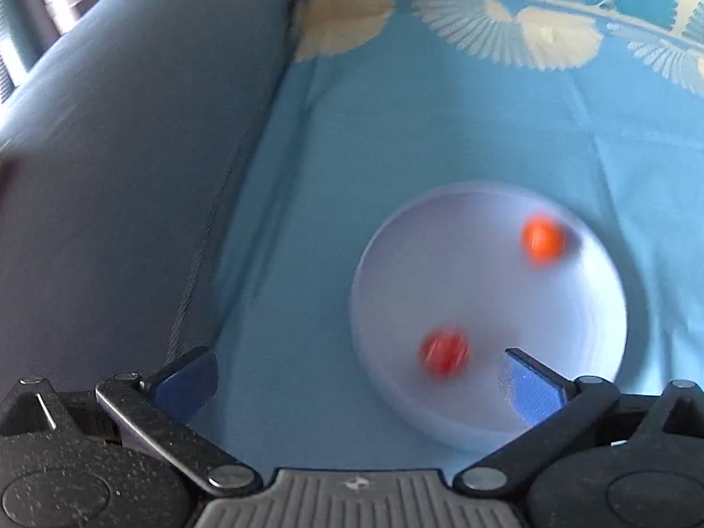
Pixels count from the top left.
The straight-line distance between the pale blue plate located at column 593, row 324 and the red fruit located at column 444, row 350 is five inches.
